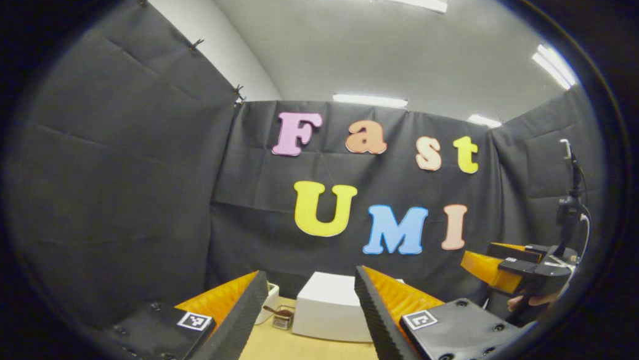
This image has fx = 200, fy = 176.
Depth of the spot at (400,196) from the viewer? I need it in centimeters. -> 114 centimeters.
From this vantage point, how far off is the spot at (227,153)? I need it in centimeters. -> 124 centimeters.
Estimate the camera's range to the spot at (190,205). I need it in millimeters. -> 914 millimeters.
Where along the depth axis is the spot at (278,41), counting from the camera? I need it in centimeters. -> 212 centimeters.
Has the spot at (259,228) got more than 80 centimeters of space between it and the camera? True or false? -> True.
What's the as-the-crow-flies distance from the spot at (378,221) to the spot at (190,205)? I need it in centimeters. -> 109 centimeters.
